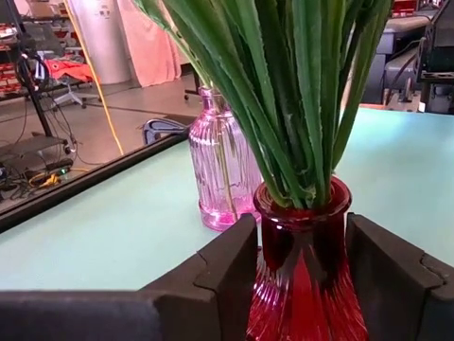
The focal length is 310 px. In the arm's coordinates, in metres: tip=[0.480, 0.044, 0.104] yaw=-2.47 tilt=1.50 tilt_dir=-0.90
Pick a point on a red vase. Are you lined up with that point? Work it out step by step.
Red vase: at (305, 304)
Spot straight below the gripper: below the picture
Gap right in the picture ≈ 0.000 m
Gap up in the picture ≈ -0.022 m (as if seen from straight overhead; perspective puts the point's pixel above the landing spot)
Picture right, in the arm's axes = (cos(yaw), sin(yaw)) = (cos(-2.47), sin(-2.47)) = (-0.783, -0.622)
Picture up, in the arm's axes = (-sin(yaw), cos(yaw)) = (0.622, -0.783)
Move = gap right × picture right + gap up × picture up = 0.000 × (-0.783, -0.622) + (-0.022) × (0.622, -0.783) = (-0.014, 0.017) m
Target = tip + move = (0.480, 0.044) + (-0.014, 0.017) = (0.466, 0.061) m
Distance to move = √((-0.014)² + 0.017²) = 0.022 m
Lined up (within 0.02 m)? 0.022 ≥ 0.02, so no
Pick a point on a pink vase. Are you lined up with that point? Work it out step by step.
Pink vase: at (227, 173)
Spot straight below the gripper: below the picture
Gap right in the picture ≈ -0.050 m
Gap up in the picture ≈ 0.144 m
Picture right, in the arm's axes = (cos(yaw), sin(yaw)) = (cos(-2.47), sin(-2.47)) = (-0.783, -0.622)
Picture up, in the arm's axes = (-sin(yaw), cos(yaw)) = (0.622, -0.783)
Move = gap right × picture right + gap up × picture up = -0.050 × (-0.783, -0.622) + 0.144 × (0.622, -0.783) = (0.129, -0.082) m
Target = tip + move = (0.480, 0.044) + (0.129, -0.082) = (0.609, -0.038) m
Distance to move = √(0.129² + (-0.082)²) = 0.153 m
Lined up (within 0.02 m)? 0.153 ≥ 0.02, so no
